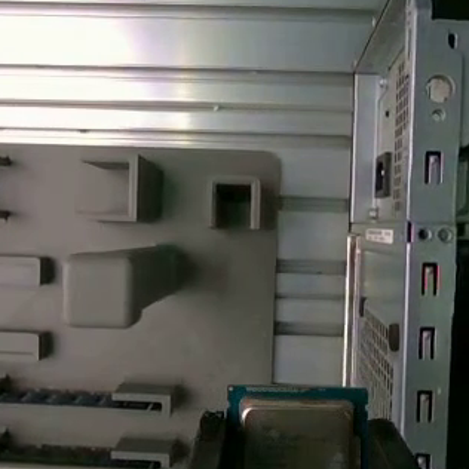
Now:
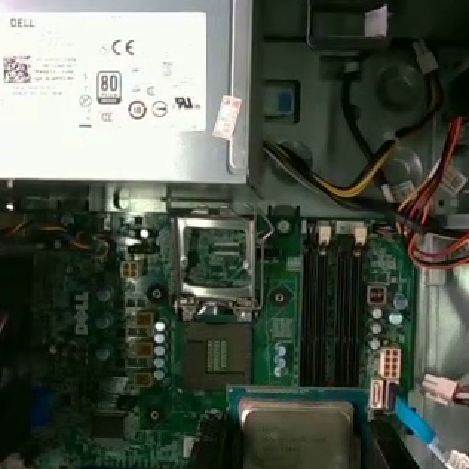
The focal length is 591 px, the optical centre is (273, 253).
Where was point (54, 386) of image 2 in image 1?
hidden
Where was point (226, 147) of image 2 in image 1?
out of view
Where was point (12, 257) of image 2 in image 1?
hidden
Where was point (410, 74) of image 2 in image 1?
out of view
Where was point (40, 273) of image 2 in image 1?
hidden
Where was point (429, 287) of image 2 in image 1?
out of view
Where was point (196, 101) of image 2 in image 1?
out of view
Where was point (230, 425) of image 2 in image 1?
on the gripper
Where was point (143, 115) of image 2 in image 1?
out of view
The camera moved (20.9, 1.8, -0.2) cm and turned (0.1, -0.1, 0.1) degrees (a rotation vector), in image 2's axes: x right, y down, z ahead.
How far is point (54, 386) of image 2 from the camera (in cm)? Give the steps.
In image 1: hidden, so can't triangulate
Depth by eye ~ 36.2 cm
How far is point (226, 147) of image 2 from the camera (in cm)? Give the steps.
In image 1: out of view, so can't triangulate
Depth by eye ~ 21.4 cm
